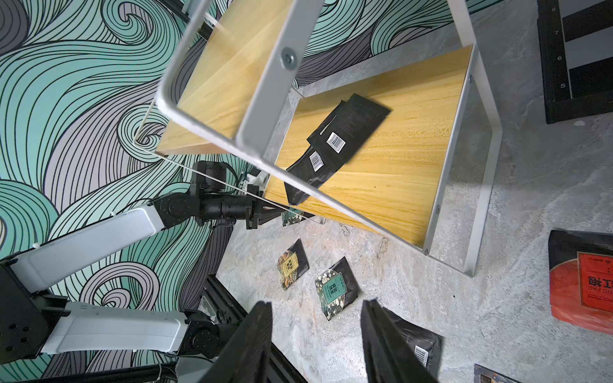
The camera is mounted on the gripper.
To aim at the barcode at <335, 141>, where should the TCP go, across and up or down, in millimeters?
right by 30, up by 12

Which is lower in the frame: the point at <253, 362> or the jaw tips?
the point at <253, 362>

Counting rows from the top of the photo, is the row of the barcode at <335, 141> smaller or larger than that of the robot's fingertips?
smaller

